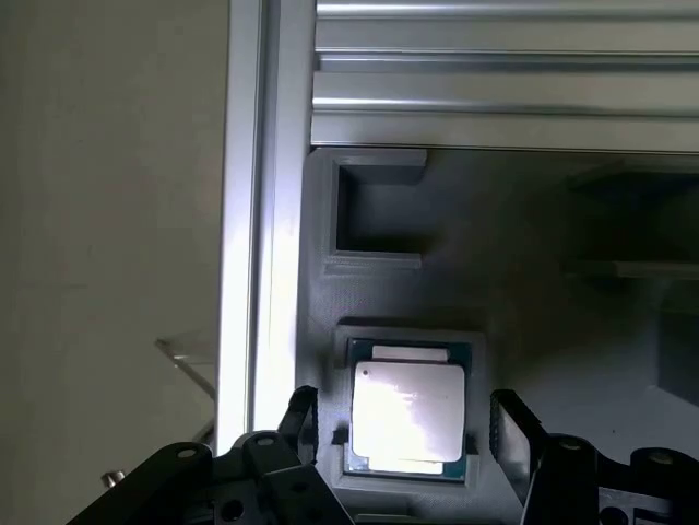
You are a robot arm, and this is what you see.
[request] Please report the distance between the lens and the surface at (651, 42). Report lengths in centimeters. Roughly is fine.
[reply] 17 cm from the camera.
[request] Is the surface at (252, 451) located more distant from the camera compared to the surface at (69, 74)? Yes or no?
[reply] No.
[request] is the camera less than 8.6 cm away from the surface at (480, 205)
Yes or no?
[reply] No.
